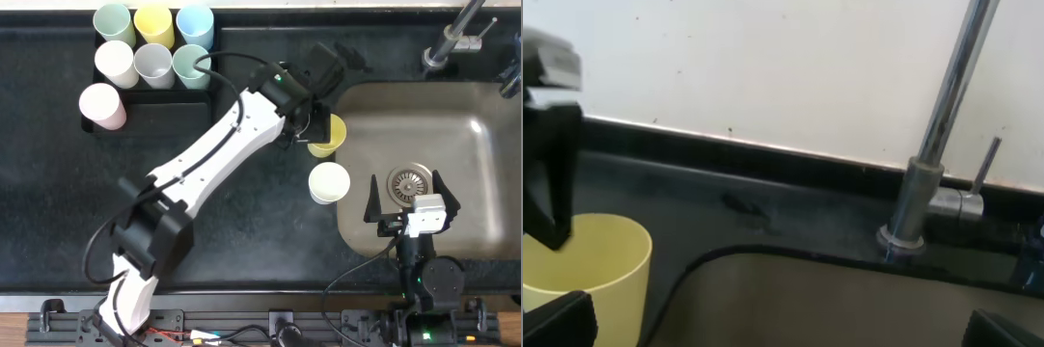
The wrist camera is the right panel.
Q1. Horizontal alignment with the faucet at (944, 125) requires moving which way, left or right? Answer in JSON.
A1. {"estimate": "right"}

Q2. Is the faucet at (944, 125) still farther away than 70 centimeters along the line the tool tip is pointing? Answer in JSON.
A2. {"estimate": false}

